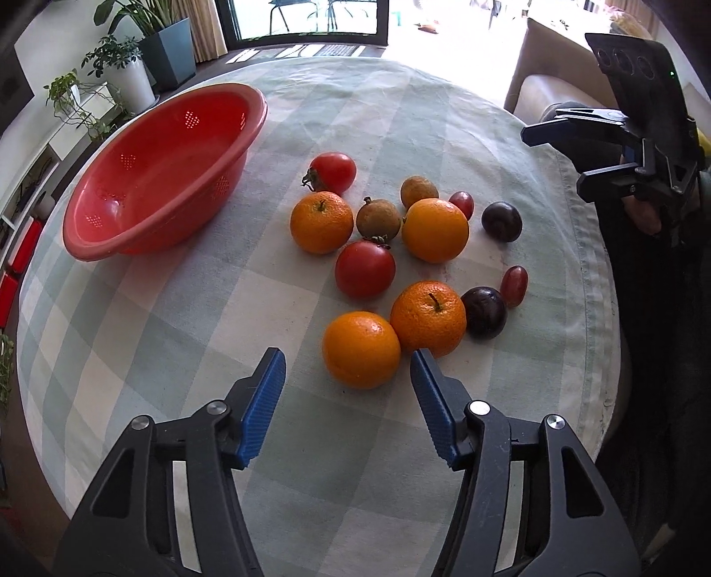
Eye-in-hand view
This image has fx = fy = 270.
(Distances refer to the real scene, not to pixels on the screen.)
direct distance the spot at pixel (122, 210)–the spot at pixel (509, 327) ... 0.337 m
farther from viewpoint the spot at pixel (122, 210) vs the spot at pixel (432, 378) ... The spot at pixel (122, 210)
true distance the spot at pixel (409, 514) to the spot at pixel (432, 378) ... 0.093 m
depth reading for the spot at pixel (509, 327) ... 0.149 m
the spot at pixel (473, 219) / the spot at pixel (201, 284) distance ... 0.197 m
